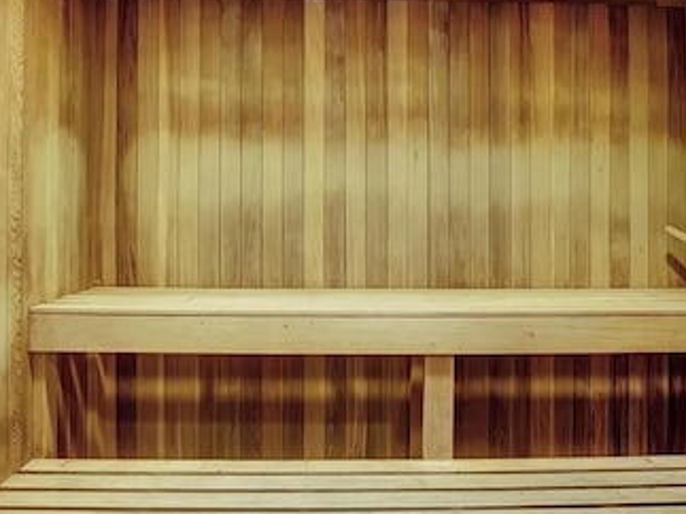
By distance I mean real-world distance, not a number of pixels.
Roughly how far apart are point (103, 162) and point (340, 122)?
0.90m

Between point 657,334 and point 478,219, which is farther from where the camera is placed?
point 478,219

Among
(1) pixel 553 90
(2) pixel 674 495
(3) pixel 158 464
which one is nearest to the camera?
(2) pixel 674 495

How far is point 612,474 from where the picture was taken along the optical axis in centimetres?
202

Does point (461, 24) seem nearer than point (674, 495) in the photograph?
No

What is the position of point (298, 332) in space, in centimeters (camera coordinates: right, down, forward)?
(-13, 22, 211)

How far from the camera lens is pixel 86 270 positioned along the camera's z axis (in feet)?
8.48

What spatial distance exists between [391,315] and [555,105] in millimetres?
1135

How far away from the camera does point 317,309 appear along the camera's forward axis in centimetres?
213

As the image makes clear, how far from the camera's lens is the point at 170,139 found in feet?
8.62

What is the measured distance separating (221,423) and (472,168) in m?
1.36

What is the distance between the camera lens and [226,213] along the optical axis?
8.65ft

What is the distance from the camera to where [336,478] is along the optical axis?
2.05 metres

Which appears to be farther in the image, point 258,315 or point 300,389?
point 300,389

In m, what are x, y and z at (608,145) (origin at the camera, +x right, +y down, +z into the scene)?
(1.04, -0.44, 2.61)

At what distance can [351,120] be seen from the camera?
103 inches

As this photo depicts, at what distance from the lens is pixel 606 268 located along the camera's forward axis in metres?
2.64

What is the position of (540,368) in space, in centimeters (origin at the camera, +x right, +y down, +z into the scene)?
(77, 43, 267)

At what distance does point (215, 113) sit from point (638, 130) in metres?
1.64

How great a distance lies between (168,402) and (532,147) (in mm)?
1685

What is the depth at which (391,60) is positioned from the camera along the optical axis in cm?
259

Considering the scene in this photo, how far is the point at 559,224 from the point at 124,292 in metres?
1.64

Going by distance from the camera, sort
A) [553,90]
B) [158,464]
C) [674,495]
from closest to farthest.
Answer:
[674,495]
[158,464]
[553,90]
